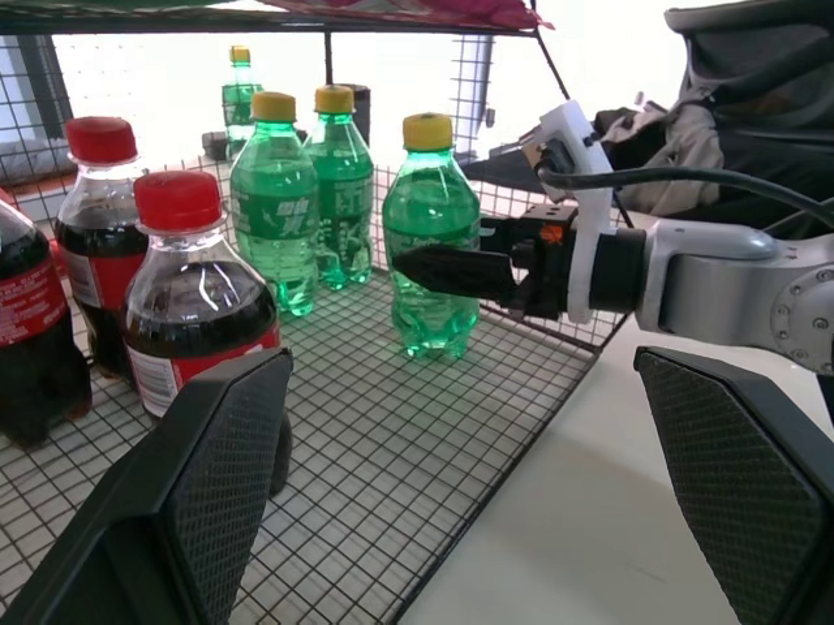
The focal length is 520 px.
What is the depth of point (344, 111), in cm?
39.1
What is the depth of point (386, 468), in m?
0.276
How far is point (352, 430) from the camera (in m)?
0.298
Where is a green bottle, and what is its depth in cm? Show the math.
Pixel: (274, 181)
Edge pixels: (270, 92), (278, 304)
Size in pixels = √((278 − 270)² + (304 − 92)²) = 212 px
True size ≈ 14.7 cm
Depth = focal length × true size ÷ size in pixels = 520 × 14.7 ÷ 212 = 36.1 cm
